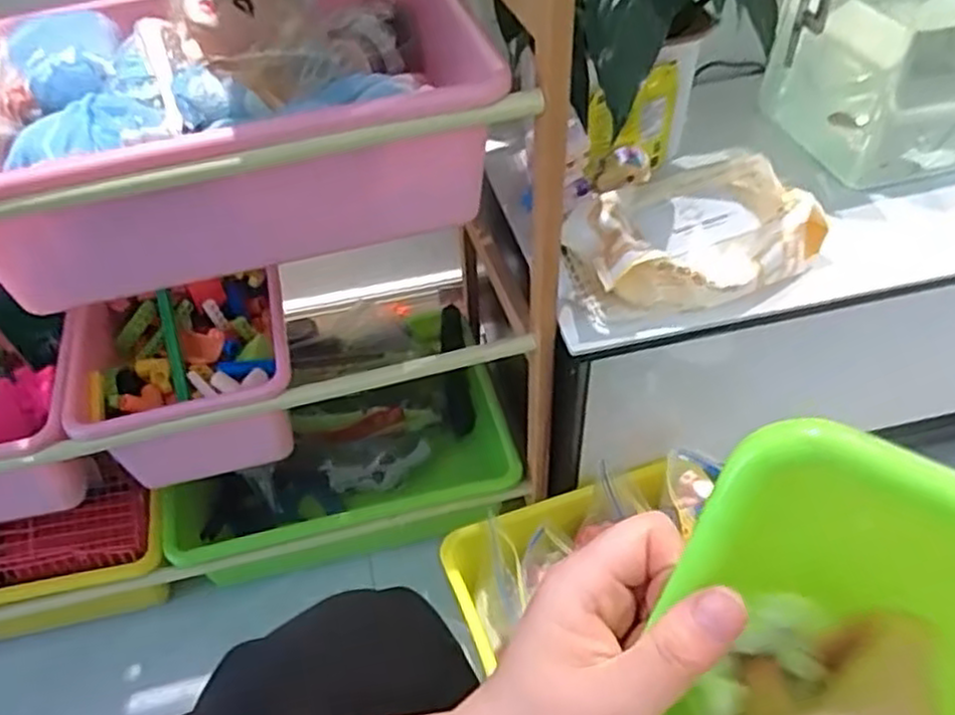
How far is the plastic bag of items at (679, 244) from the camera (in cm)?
64.2
